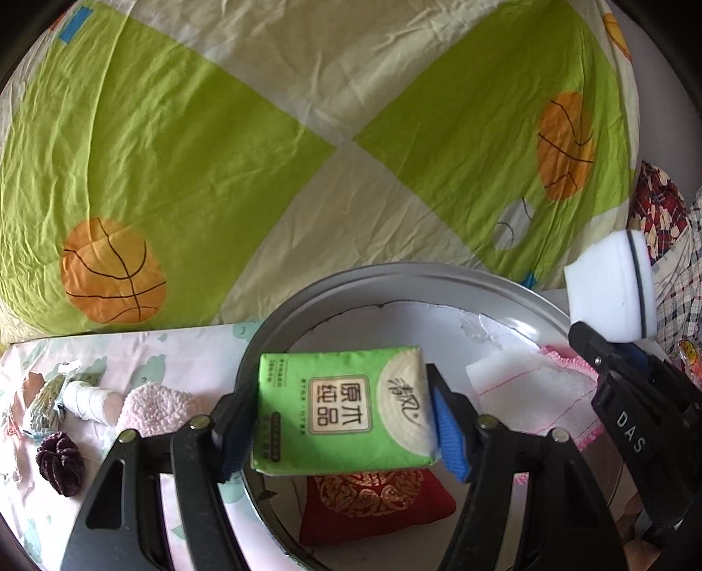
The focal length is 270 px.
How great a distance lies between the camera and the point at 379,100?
0.167 m

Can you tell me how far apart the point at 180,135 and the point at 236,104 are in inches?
1.89

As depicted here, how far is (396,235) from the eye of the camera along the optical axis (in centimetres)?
26.7

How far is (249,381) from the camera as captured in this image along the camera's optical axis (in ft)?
0.323

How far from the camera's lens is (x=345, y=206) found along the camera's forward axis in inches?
9.27

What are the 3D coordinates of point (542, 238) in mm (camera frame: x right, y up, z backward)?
(272, 84, -285)

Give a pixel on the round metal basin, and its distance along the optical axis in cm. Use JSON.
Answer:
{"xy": [395, 274], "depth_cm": 25.9}

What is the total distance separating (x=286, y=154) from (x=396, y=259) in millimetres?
158

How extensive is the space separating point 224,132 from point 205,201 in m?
0.059

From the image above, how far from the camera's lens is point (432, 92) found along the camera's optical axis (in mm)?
171

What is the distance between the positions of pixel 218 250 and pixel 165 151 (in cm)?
10.5

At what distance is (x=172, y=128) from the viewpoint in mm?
139

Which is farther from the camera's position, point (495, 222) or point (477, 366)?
point (495, 222)

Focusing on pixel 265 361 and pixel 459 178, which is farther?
pixel 459 178

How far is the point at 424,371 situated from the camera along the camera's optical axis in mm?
99

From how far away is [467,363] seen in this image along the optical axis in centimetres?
22.3

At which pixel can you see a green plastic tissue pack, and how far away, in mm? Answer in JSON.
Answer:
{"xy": [340, 420], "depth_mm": 88}

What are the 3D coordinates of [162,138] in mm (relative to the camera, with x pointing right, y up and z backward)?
(-136, 122, -141)

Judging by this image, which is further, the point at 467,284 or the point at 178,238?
the point at 467,284
